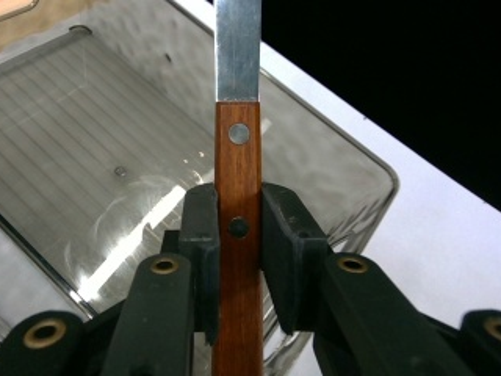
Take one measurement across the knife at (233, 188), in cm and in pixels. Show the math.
Real span ≈ 1.2 cm
Opposite edges: (216, 188), (260, 188)
Apparent span = 260 - 216 = 44 px
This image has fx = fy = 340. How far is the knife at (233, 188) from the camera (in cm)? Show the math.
Depth = focal length * real span / apparent span = 340 * 1.2 / 44 = 9.3 cm
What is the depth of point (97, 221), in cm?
21.0
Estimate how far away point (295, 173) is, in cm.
22.8
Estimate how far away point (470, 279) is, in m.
0.252
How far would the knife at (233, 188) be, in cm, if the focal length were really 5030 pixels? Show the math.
Depth = focal length * real span / apparent span = 5030 * 1.2 / 44 = 137.2 cm
